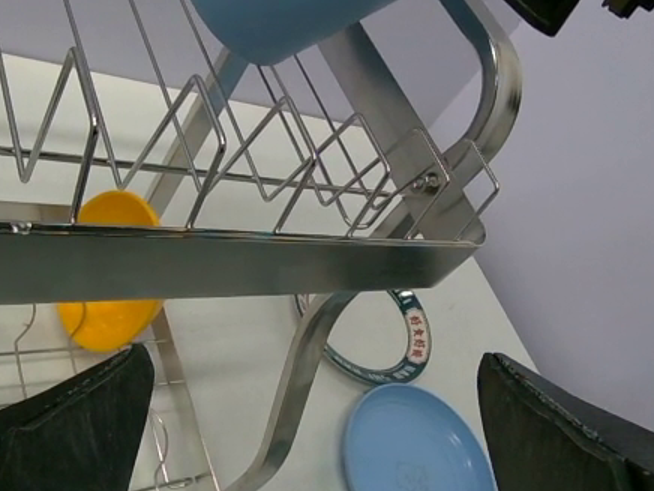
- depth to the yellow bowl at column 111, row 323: 0.463 m
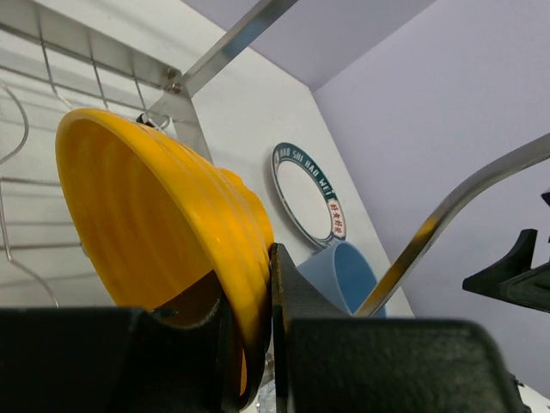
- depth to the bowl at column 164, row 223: 0.178 m
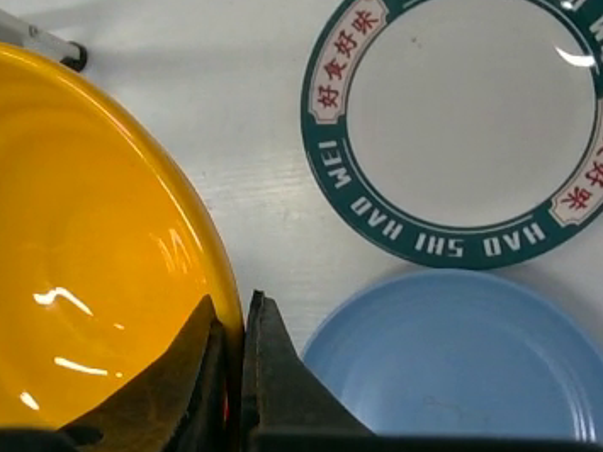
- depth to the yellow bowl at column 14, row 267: 0.187 m
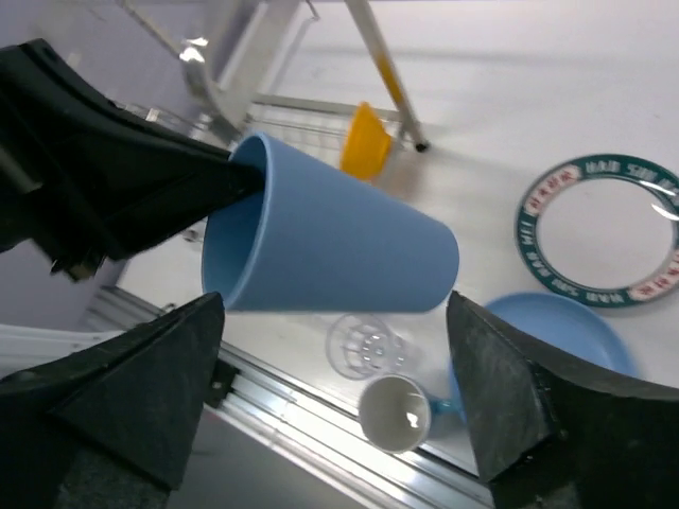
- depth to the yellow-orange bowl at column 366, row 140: 0.549 m
